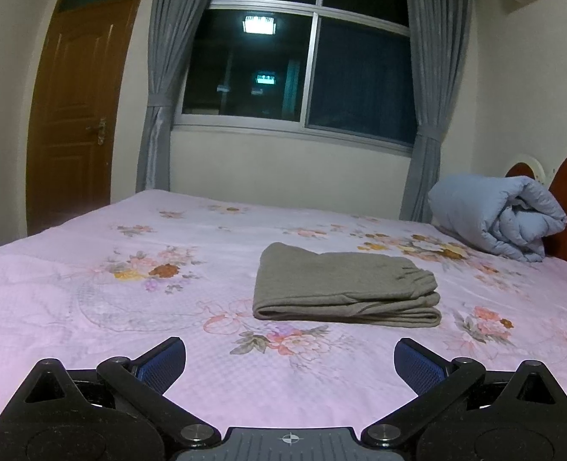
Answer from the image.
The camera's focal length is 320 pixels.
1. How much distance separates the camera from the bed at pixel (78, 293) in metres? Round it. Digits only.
0.4
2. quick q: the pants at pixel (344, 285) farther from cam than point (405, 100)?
no
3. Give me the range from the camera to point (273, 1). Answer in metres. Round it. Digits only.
1.8
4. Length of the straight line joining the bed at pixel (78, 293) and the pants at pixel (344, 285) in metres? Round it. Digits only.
0.4
